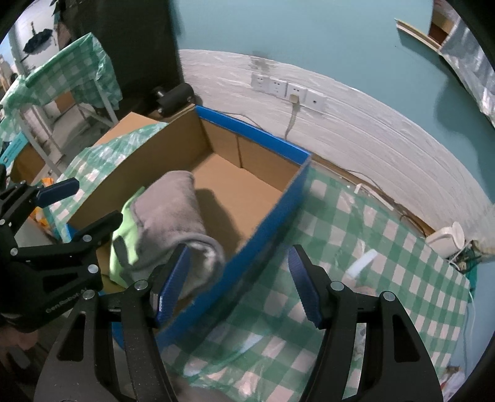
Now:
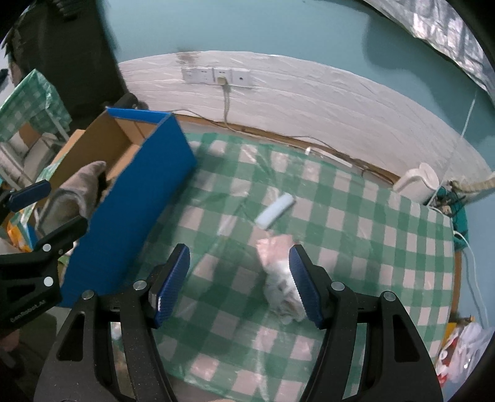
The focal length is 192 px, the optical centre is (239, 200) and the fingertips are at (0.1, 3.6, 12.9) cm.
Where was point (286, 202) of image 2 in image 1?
[371, 257]
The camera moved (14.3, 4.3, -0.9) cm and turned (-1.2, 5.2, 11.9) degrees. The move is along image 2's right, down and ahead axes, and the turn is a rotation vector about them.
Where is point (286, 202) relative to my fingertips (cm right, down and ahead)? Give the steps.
Match in image 1: (371, 257)
Lens distortion: too large to triangulate
Estimated depth ≈ 28.8 cm
Right of the camera = (x - centre x) * depth / focal length = (286 - 239) * 28.8 / 192 = 7.1 cm
Down from the camera = (y - centre y) * depth / focal length = (202 - 200) * 28.8 / 192 = 0.3 cm
Offset = (right, down, depth) - fingertips = (7.1, 0.3, 28.8) - (0.1, 3.6, 12.9) = (7.0, -3.3, 15.9) cm
Between the fingers? no
